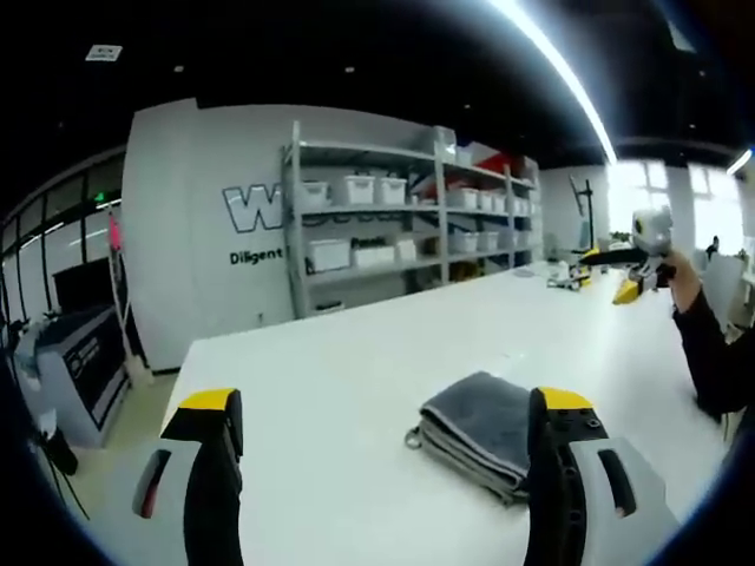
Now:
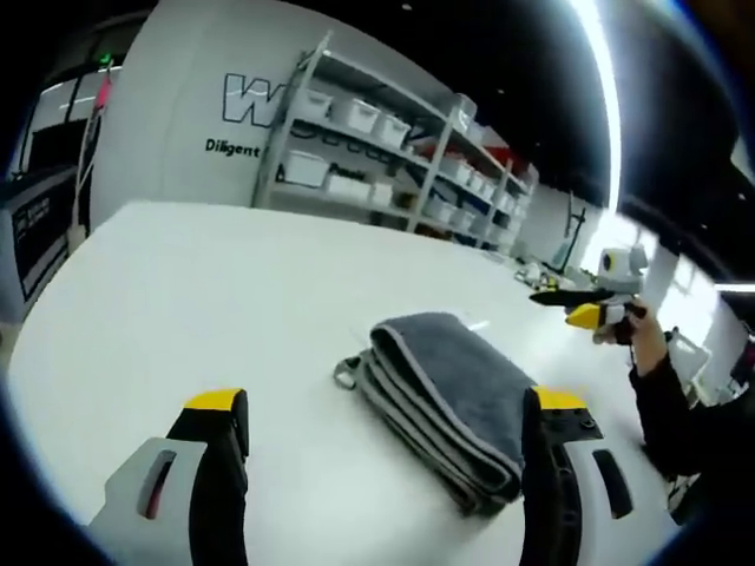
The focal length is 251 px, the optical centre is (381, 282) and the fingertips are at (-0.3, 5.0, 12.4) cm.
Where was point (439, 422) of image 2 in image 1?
[473, 455]
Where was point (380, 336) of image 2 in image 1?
[425, 412]
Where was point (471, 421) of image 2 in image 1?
[494, 449]
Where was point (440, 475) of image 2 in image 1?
[484, 487]
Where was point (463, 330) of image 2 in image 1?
[490, 381]
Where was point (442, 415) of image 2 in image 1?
[473, 450]
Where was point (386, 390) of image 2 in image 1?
[438, 444]
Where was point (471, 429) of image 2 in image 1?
[494, 454]
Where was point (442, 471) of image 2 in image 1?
[484, 483]
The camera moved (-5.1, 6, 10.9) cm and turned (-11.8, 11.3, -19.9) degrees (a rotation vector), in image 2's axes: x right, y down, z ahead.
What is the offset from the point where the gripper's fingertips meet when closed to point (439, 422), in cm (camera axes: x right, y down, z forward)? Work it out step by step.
In image 1: (473, 455)
Lens distortion: large, but it mostly cancels out here
With the camera's turn undone = (473, 455) rotated by (11.8, -11.3, 19.9) degrees = (367, 394)
Shift in x = 367 - 439 = -72 px
Pixels from centre = 367 - 381 = -14 px
Depth = (focal length × move right - pixels from centre × move ahead) / shift = (251 × (-5.1) - (-14) × 10.9) / (-72) = (-1280.1 - (-152.6)) / (-72) = -1127.5 / (-72) = 15.7 cm
Right of the camera ≈ 4.2 cm
Down from the camera ≈ 10.1 cm
Offset = (right, down, depth) - fingertips = (4.2, 10.1, 15.7) - (-0.3, 5.0, 12.4) = (4.5, 5.1, 3.3) cm
If I closed now, would that point be between the fingertips? no
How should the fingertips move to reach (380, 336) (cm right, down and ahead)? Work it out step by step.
In image 1: (425, 412)
Lens distortion: large, but it mostly cancels out here
With the camera's turn undone = (425, 412) rotated by (11.8, -11.3, 19.9) degrees = (340, 351)
Shift in x = 340 - 380 = -40 px
Pixels from centre = 340 - 381 = -41 px
Depth = (focal length × move right - pixels from centre × move ahead) / shift = (251 × (-5.1) - (-41) × 10.9) / (-40) = (-1280.1 - (-446.9)) / (-40) = -833.2 / (-40) = 20.8 cm
Right of the camera = (x - centre x) × depth / focal length = (380 - 381) × 20.8 / 251 = -0.1 cm
Down from the camera = (y - centre y) × depth / focal length = (336 - 282) × 20.8 / 251 = 4.5 cm
Offset = (right, down, depth) - fingertips = (-0.1, 4.5, 20.8) - (-0.3, 5.0, 12.4) = (0.2, -0.5, 8.4) cm
If I closed now, would that point be between the fingertips? no
